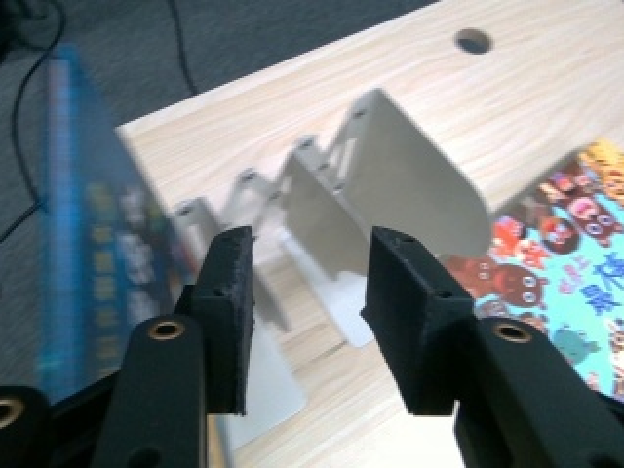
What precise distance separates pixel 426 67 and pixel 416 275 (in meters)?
0.546

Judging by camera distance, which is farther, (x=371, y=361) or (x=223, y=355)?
(x=371, y=361)

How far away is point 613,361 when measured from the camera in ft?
1.268

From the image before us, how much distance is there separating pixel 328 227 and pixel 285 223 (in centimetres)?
10.1

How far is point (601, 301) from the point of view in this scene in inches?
16.16

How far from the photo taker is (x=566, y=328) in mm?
394

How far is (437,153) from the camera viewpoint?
0.964 feet

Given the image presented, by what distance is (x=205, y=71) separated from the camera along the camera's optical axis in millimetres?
1385

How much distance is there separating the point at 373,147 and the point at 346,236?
8.9cm

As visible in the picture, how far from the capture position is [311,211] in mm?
343

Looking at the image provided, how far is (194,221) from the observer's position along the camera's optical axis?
296mm

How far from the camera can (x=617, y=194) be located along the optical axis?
466 mm

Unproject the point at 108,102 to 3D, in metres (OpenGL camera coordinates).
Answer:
(-0.651, 0.421, -1.295)

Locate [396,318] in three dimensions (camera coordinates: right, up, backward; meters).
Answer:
(0.017, -0.017, -0.087)

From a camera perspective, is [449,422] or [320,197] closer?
[320,197]

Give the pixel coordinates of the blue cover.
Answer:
[80,242]

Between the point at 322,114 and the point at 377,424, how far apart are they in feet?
1.127

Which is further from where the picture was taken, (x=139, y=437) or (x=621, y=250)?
(x=621, y=250)
